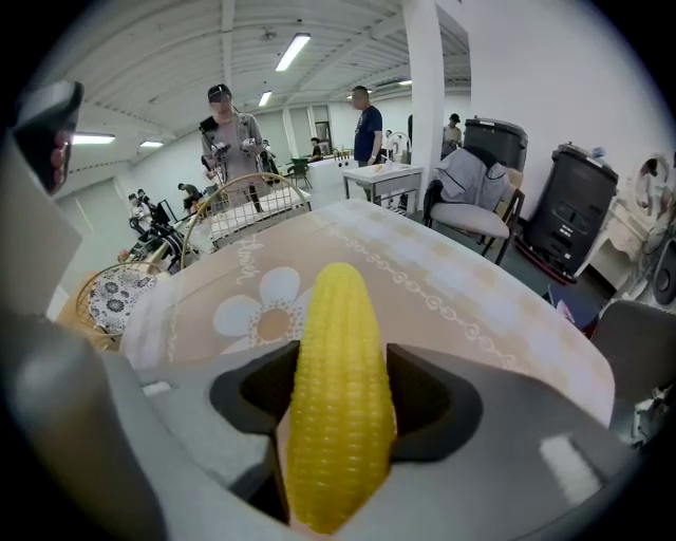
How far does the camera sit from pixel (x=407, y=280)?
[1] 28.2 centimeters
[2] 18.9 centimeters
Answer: 2
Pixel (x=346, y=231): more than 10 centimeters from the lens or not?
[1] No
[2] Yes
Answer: 2
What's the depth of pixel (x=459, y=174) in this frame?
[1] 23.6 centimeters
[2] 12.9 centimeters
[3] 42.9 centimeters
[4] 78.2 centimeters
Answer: 4
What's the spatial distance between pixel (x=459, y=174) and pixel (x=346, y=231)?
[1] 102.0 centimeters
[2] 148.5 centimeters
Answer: 1
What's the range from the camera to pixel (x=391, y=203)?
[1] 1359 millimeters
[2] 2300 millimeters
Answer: 2
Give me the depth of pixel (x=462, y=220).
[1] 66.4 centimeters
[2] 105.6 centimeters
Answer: 1
